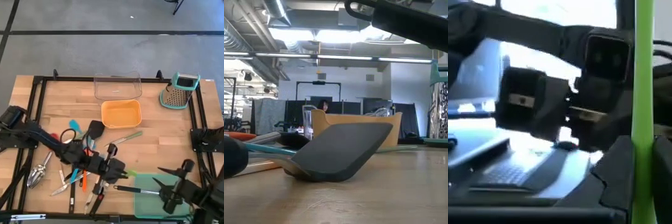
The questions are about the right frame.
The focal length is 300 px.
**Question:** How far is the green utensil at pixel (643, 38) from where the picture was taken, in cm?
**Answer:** 10.4

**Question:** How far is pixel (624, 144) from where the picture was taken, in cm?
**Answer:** 9.5

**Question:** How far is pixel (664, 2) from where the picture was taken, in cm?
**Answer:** 293.7

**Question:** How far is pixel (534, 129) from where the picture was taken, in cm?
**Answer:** 30.4

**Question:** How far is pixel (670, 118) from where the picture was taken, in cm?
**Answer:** 26.1

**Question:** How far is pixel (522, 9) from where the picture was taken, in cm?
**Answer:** 317.4

